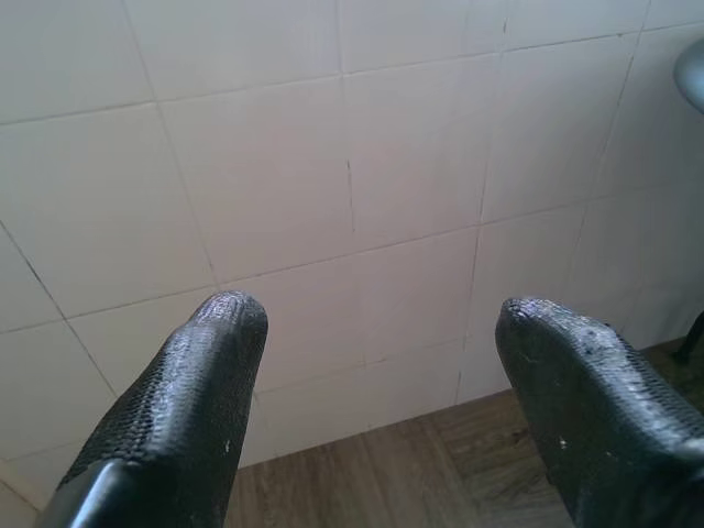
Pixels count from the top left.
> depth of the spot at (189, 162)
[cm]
It's 47.0 centimeters away.
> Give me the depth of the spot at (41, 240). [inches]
Close to 18.8 inches.
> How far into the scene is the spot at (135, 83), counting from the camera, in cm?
It's roughly 41.3 centimeters from the lens.
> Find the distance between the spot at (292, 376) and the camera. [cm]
It's about 72.9 centimeters away.
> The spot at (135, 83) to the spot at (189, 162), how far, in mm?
Around 88 millimeters, point to point.
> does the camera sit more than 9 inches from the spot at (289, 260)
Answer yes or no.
Yes.
